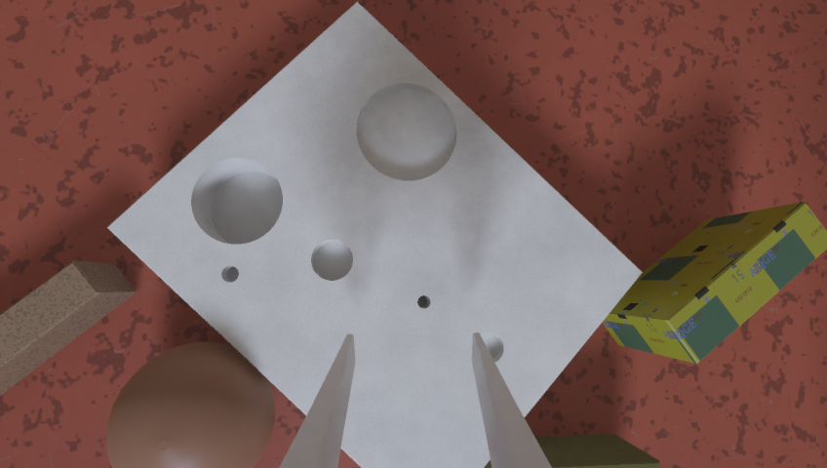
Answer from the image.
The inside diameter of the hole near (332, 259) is 19 mm.
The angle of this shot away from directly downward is 9 deg.
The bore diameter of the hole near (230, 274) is 7 mm.
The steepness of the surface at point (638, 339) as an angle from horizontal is 90 deg.
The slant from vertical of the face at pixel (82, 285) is 89 deg.
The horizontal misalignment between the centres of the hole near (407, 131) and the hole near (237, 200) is 86 mm.
